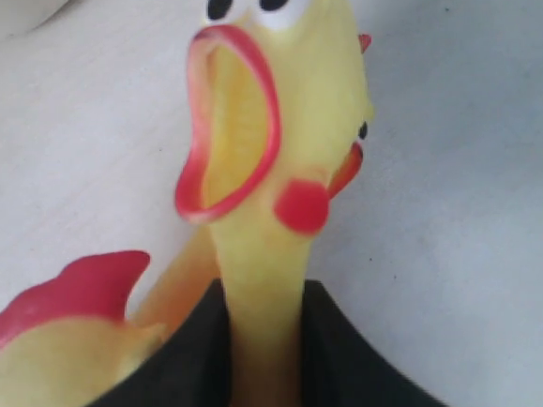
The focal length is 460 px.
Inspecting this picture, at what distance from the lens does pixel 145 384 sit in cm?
7.2

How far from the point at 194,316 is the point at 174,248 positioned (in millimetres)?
84

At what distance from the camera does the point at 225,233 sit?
9.7 centimetres

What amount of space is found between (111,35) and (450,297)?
0.17m

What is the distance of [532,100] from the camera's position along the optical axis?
0.18 m

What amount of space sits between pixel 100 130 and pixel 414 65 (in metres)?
0.12

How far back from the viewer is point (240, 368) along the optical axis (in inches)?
4.09

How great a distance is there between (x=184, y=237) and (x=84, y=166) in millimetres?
46

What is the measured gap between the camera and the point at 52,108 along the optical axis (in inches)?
6.86

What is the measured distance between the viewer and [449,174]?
181 mm

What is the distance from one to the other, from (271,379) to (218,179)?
0.151 feet

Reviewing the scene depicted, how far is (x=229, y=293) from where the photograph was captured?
0.331 feet

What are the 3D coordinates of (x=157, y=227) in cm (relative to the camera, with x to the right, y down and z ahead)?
(-4.4, 0.9, 17.6)

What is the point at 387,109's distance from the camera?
0.18m

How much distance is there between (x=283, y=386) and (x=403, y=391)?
1.58 inches

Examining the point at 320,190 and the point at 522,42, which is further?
the point at 522,42

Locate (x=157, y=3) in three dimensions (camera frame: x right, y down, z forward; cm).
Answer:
(-4.4, -7.7, 17.6)

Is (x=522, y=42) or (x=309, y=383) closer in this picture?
(x=309, y=383)

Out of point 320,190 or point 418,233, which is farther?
point 418,233

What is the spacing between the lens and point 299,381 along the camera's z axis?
10.3cm

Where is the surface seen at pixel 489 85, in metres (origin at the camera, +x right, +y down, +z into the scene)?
(0.085, -0.046, 0.182)
